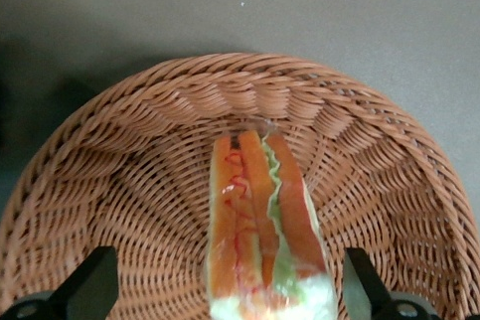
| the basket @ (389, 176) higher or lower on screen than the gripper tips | higher |
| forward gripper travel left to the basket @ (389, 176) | 0.088m |
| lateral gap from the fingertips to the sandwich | right 0.012m |
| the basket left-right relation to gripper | right |
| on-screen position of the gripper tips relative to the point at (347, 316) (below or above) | above |
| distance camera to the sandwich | 0.158m |
